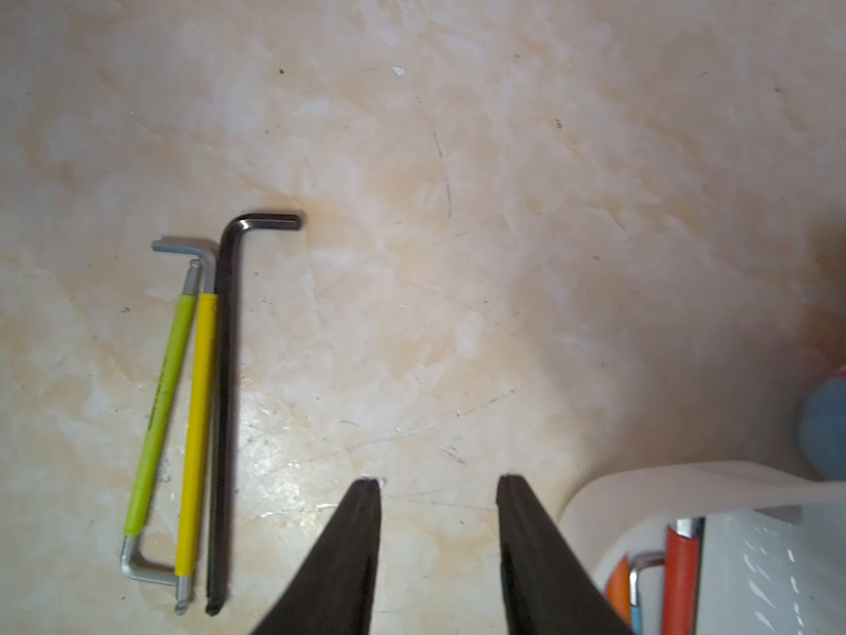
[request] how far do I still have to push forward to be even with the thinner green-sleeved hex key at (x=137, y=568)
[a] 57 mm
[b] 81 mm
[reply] a
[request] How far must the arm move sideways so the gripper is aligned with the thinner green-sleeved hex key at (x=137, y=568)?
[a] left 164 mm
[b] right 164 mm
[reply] a
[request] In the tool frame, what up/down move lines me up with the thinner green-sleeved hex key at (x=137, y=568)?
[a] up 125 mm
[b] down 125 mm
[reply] b
